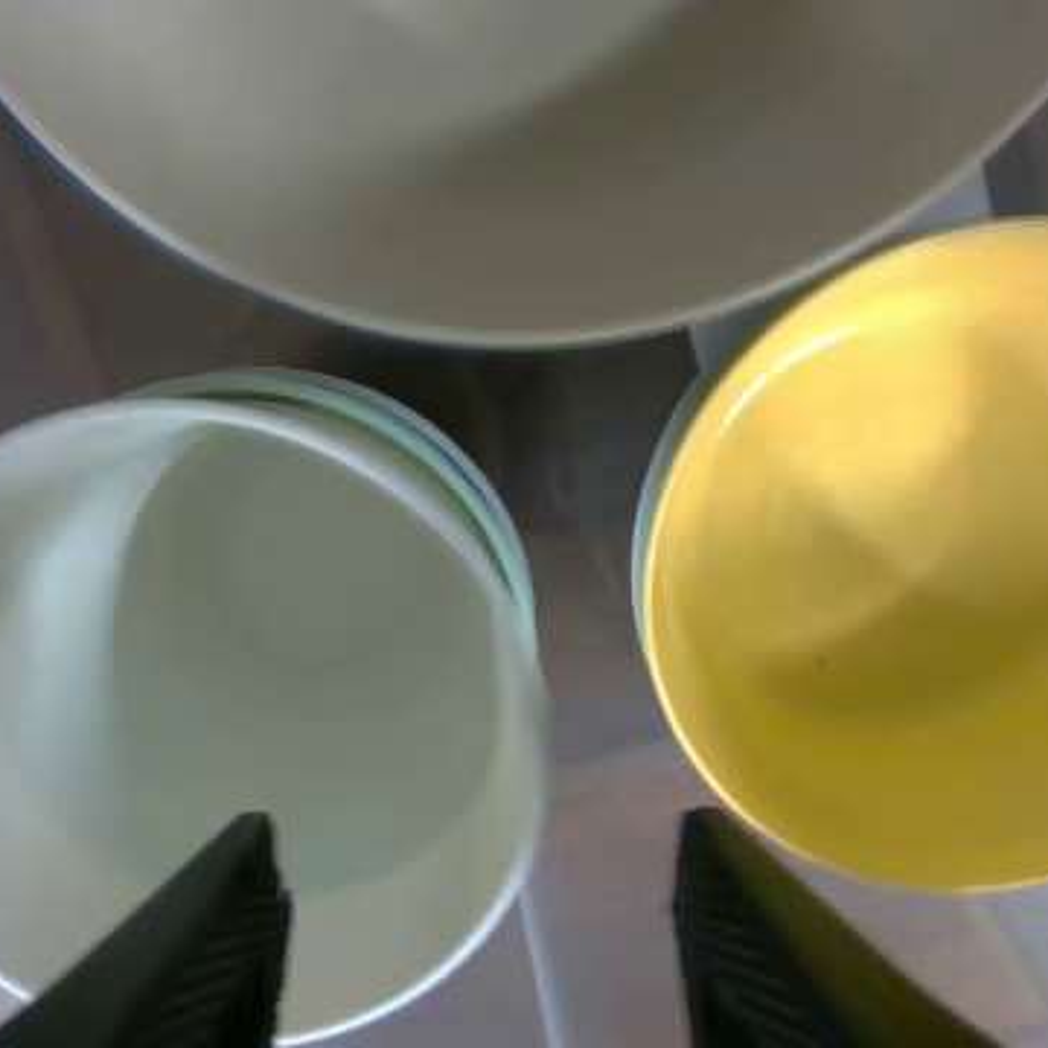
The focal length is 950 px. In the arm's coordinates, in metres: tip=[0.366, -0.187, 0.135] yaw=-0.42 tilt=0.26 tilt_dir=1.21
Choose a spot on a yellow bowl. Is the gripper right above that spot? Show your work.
Yellow bowl: pixel (999, 563)
Spot straight below the gripper: (494, 548)
Error right in the picture ≈ 0.109 m
Error up in the picture ≈ 0.005 m
Picture right, in the arm's axes = (cos(yaw), sin(yaw)) = (cos(-0.42), sin(-0.42)) = (0.913, -0.408)
Picture up, in the arm's axes = (-sin(yaw), cos(yaw)) = (0.408, 0.913)
Move = error right × picture right + error up × picture up = 0.109 × (0.913, -0.408) + 0.005 × (0.408, 0.913) = (0.102, -0.040) m
Goal = tip + move = (0.366, -0.187) + (0.102, -0.040) = (0.468, -0.227) m
Distance to move = √(0.102² + (-0.040)²) = 0.110 m
Lined up (within 0.02 m)? 0.110 ≥ 0.02, so no
